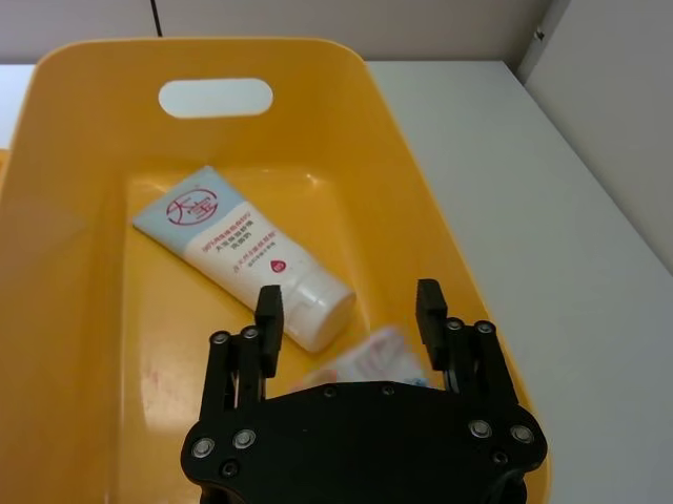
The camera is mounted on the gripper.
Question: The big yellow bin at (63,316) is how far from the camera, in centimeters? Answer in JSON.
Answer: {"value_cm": 21.0}

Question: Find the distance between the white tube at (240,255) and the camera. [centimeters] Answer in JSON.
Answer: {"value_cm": 27.0}

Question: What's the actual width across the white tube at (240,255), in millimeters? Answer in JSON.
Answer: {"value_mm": 54}

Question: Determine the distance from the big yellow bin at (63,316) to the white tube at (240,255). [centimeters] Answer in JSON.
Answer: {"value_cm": 10.2}

